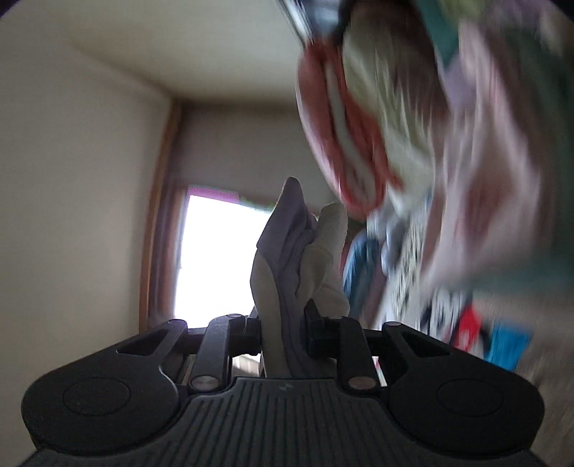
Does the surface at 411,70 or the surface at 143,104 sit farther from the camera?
the surface at 143,104
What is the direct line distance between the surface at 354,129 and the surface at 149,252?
6.6 feet
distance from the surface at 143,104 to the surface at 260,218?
4.4 feet
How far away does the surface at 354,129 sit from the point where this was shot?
2.4 feet
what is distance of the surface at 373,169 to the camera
2.6 feet
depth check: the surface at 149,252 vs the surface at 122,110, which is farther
the surface at 149,252
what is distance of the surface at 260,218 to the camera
7.0 feet
